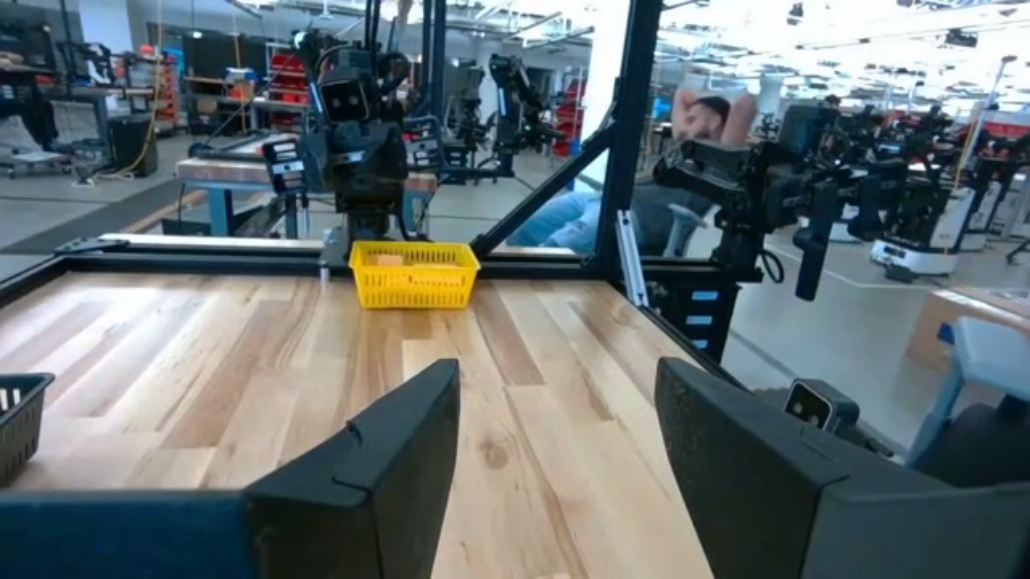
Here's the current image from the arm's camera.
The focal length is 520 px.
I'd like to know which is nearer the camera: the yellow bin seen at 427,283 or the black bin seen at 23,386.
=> Should be the black bin.
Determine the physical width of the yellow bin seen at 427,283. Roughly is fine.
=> 6 inches or so.
